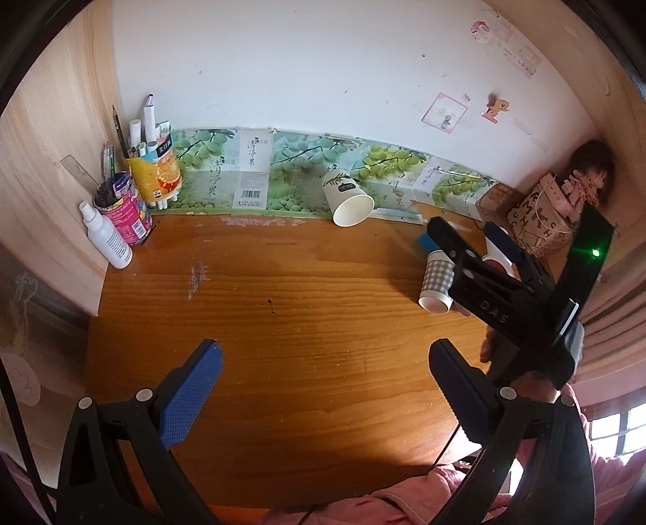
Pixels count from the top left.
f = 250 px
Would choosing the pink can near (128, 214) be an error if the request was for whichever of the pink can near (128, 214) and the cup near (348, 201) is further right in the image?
yes
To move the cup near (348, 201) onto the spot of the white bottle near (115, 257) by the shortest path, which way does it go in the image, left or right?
left
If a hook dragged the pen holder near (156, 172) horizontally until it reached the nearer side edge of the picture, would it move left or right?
left
